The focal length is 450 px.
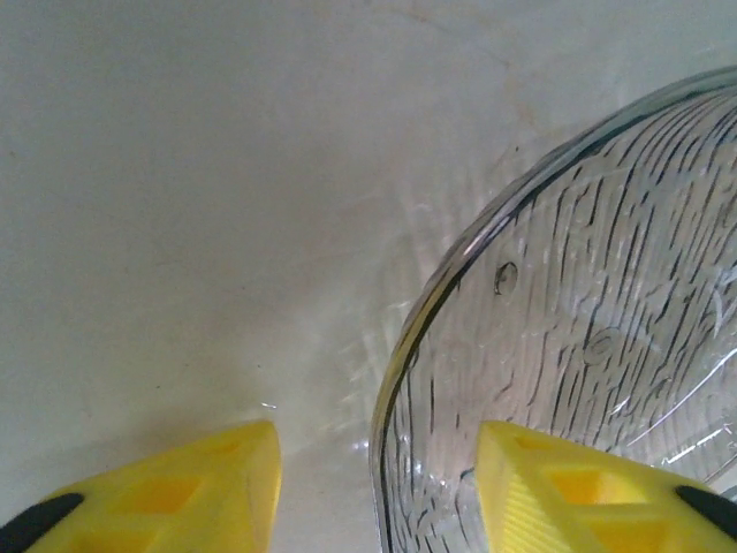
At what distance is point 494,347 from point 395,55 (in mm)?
66

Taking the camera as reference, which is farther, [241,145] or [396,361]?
[396,361]

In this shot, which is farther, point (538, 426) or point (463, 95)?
point (538, 426)

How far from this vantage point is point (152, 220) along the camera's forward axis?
6.3cm

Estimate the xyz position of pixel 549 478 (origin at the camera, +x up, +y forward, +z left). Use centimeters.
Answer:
(-3.1, 6.9, -2.8)

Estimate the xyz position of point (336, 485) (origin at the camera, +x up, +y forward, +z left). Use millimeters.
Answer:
(-50, 108, 8)

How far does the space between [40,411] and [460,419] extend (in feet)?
0.28

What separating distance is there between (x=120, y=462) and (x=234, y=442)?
0.02 m

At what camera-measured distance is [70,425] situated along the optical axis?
2.93 inches

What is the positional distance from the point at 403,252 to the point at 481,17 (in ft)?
0.13

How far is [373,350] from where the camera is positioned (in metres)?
0.09

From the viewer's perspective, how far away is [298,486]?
103 mm

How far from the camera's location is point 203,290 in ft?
0.23

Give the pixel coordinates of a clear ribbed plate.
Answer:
[599,300]

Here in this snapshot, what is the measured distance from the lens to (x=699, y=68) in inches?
3.36

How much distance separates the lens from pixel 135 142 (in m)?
0.06

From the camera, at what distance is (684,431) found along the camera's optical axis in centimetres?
15.8

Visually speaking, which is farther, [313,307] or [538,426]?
[538,426]
